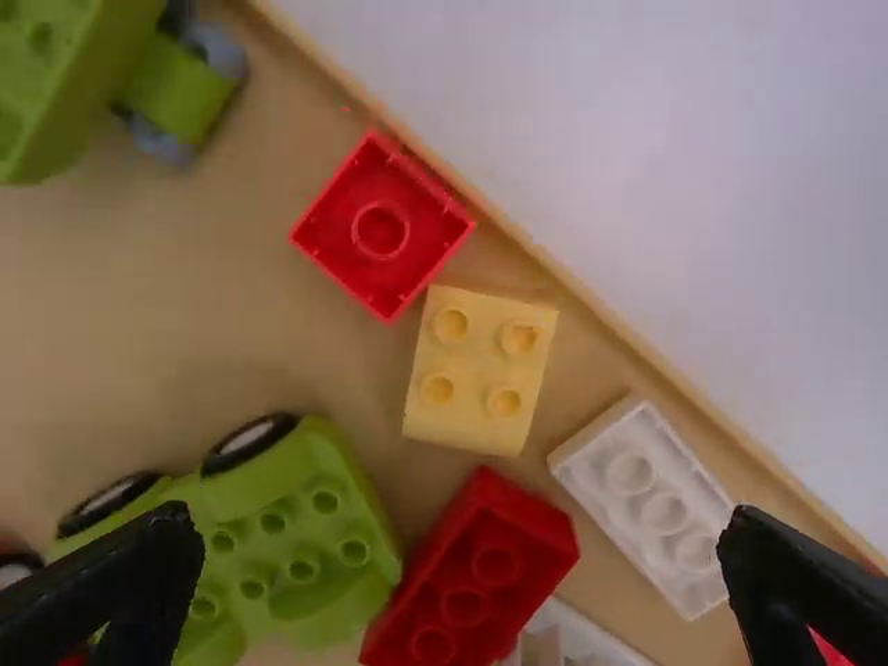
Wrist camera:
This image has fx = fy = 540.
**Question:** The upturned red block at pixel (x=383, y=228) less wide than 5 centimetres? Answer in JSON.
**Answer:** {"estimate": true}

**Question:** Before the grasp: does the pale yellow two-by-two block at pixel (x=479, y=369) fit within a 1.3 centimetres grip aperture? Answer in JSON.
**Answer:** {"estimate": false}

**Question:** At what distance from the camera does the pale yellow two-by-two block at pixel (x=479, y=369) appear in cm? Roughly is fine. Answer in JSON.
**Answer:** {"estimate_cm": 13}

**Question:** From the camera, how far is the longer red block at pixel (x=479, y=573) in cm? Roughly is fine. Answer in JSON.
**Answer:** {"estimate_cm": 14}

